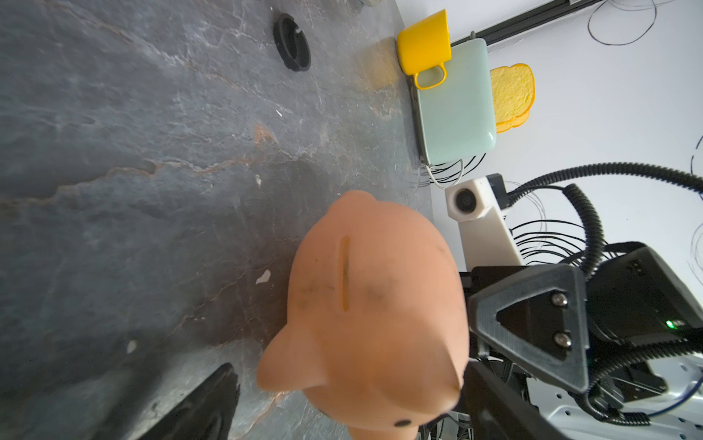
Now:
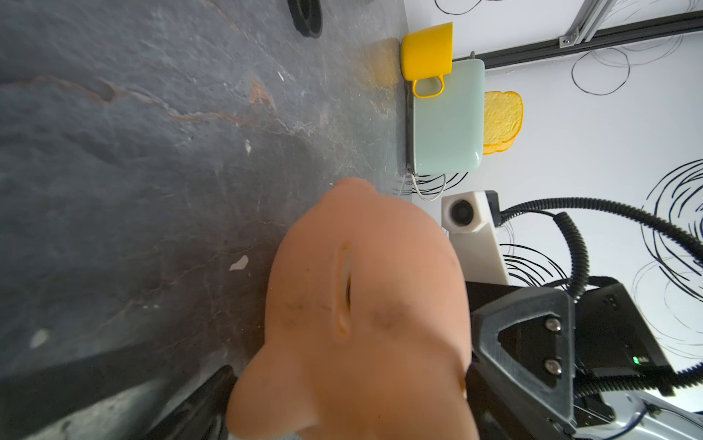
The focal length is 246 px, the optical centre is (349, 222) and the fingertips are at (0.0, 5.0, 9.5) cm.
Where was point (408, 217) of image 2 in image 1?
[398, 216]
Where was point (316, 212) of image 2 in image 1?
[323, 221]
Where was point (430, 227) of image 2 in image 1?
[418, 222]
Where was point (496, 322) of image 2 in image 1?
[493, 303]
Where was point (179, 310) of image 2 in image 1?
[221, 319]
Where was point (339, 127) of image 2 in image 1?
[340, 141]
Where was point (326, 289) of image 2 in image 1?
[330, 272]
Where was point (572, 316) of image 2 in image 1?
[581, 289]
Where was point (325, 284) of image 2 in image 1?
[330, 269]
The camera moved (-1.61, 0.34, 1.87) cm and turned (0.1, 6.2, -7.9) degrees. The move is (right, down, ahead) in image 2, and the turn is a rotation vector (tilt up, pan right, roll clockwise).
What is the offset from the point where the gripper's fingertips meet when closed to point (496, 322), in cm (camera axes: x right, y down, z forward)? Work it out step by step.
Same point in image 1: (493, 303)
Lens distortion: small
Corrected for the turn = (493, 303) rotated by (-0.1, -6.2, 7.9) degrees = (448, 316)
Disparity in x = 448 - 496 = -48 px
Pixels from centre = 448 - 349 = 99 px
Depth = (focal length × move right - pixels from centre × move ahead) / disparity = (246 × (-1.61) - 99 × 1.87) / (-48) = (-396.06 - 185.13) / (-48) = -581.19 / (-48) = 12.1 cm
Right of the camera ≈ 7.3 cm
Down from the camera ≈ 4.6 cm
Offset = (right, down, depth) - fingertips = (7.3, 4.6, 12.1) - (0.0, 5.0, 9.5) = (7.3, -0.4, 2.6) cm
If I closed now, would that point be between the fingertips? no
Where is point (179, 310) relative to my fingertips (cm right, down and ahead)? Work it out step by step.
Same point in image 1: (221, 319)
Lens distortion: small
Corrected for the turn = (221, 319) rotated by (-0.1, -6.2, 7.9) degrees = (172, 305)
Disparity in x = 172 - 179 = -7 px, too small to triangulate
Depth ≈ 9.3 cm
Right of the camera ≈ -6.4 cm
Down from the camera ≈ 3.1 cm
Offset = (right, down, depth) - fingertips = (-6.4, 3.1, 9.3) - (0.0, 5.0, 9.5) = (-6.4, -1.9, -0.2) cm
If I closed now, would that point be between the fingertips? no
